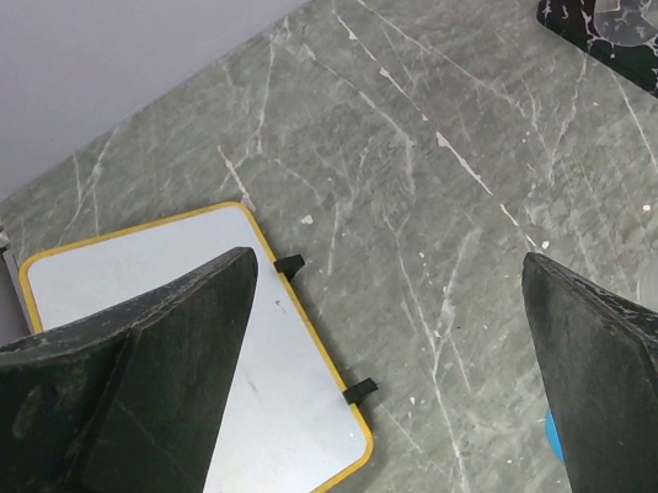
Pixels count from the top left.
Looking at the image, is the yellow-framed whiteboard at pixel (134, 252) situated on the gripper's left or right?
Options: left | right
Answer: left
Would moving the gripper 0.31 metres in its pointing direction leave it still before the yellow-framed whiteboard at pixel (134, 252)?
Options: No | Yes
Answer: No
